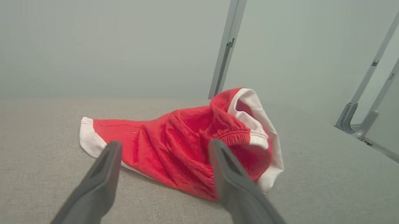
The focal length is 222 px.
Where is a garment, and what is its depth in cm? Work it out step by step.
Location: (178, 147)
Edge pixels: (173, 110), (189, 194)
Span in pixels = √((189 - 173)² + (194 - 110)²) = 86 px
Real span ≈ 11.8 cm
Distance = focal length · real span / span in pixels = 222 · 11.8 / 86 = 30.5 cm
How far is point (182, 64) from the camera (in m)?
0.855
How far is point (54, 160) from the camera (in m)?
0.289
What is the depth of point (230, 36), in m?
0.861
